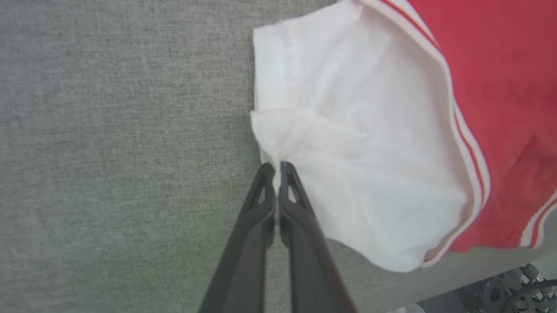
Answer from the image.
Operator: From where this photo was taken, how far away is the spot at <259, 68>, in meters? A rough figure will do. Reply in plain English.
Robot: The depth of the spot at <259, 68> is 0.11 meters.
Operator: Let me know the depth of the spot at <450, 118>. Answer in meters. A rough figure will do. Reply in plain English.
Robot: The depth of the spot at <450, 118> is 0.14 meters.
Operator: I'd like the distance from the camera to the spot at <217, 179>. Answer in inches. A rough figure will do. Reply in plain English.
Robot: The estimated depth of the spot at <217, 179> from the camera is 4 inches.
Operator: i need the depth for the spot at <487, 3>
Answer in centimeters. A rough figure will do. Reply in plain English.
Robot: Looking through the camera, the spot at <487, 3> is about 14 centimeters away.
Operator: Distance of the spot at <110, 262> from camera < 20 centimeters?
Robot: yes
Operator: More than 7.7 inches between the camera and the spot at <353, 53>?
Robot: no
